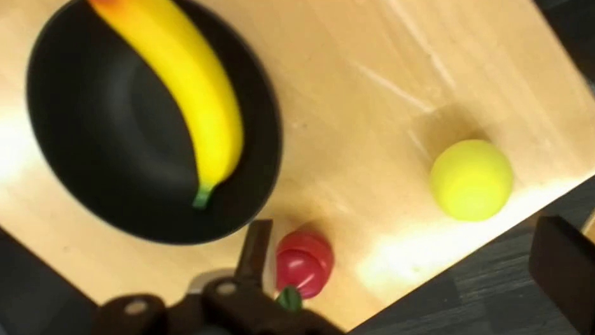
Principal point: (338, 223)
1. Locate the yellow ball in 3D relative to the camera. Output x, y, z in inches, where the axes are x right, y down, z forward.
(3.7, -1.3, 12.7)
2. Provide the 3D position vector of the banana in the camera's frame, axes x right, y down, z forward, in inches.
(-4.1, -4.4, 9.9)
